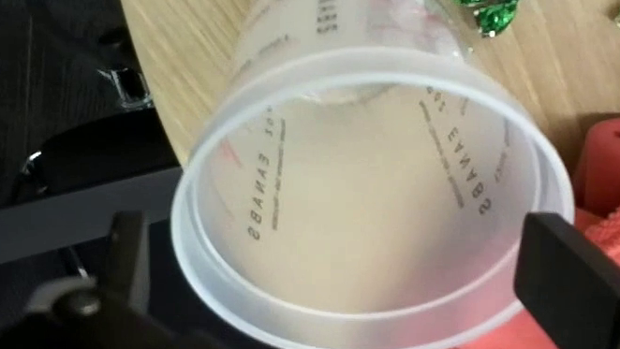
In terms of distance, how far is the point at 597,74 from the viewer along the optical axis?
275 mm

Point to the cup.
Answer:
[363,68]

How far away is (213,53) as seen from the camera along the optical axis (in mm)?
265

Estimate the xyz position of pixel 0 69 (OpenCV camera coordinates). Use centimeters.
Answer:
(-51.9, -17.7, 109.1)

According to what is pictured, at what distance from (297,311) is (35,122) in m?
1.08

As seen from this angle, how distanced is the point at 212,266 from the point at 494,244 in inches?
3.01

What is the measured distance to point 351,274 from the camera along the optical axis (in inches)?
8.39

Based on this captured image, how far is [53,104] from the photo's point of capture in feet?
3.72

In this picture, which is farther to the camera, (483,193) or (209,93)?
(209,93)

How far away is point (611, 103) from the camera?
28.2 cm

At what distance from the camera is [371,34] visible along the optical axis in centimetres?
16.5

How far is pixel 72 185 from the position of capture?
449 mm

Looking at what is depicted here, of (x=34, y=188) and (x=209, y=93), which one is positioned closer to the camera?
(x=209, y=93)

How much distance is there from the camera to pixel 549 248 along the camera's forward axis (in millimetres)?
155

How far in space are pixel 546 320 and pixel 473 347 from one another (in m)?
0.15

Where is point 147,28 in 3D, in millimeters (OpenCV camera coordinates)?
(-63, -56, 258)

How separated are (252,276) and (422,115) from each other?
0.10 m

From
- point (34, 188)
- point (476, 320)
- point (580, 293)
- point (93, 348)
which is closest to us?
point (93, 348)
